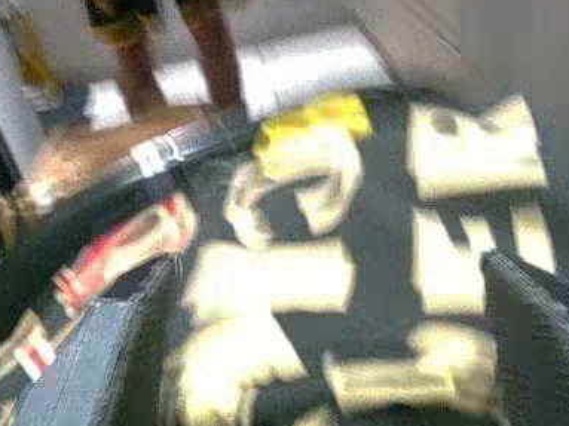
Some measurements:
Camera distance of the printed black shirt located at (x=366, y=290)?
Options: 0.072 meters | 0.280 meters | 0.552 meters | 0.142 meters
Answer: 0.142 meters
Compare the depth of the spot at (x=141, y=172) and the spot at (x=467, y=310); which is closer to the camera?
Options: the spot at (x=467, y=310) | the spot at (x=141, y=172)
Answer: the spot at (x=467, y=310)
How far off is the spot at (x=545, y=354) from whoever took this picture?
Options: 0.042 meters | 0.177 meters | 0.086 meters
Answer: 0.086 meters
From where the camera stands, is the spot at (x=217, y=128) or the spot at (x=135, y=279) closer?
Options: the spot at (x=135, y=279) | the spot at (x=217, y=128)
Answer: the spot at (x=135, y=279)
